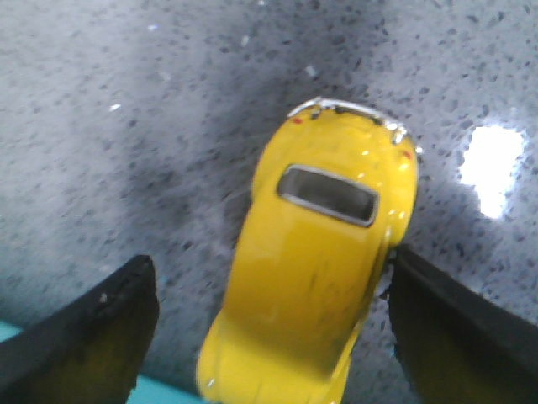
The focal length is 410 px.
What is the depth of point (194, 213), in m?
0.147
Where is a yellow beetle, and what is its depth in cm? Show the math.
Pixel: (334, 181)
Endpoints: (239, 239), (377, 281)
Span in the image = √((377 − 239)² + (281 − 239)²) = 144 px
True span ≈ 3.5 cm
Depth = focal length × true span ÷ span in the image = 410 × 3.5 ÷ 144 = 10.0 cm
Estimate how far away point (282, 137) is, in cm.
11.2
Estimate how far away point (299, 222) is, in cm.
9.9
